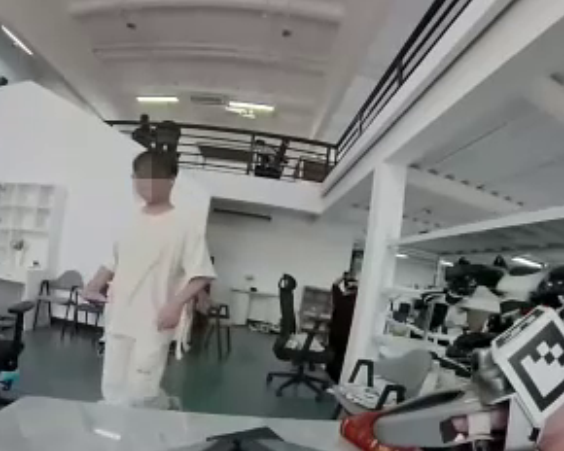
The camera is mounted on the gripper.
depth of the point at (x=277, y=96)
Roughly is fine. 8.2 metres.
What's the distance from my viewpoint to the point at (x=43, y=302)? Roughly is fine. 3.0 metres.
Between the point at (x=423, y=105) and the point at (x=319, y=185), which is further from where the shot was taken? The point at (x=319, y=185).
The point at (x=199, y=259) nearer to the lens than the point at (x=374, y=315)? Yes.
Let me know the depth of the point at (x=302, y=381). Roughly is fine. 2.8 metres.
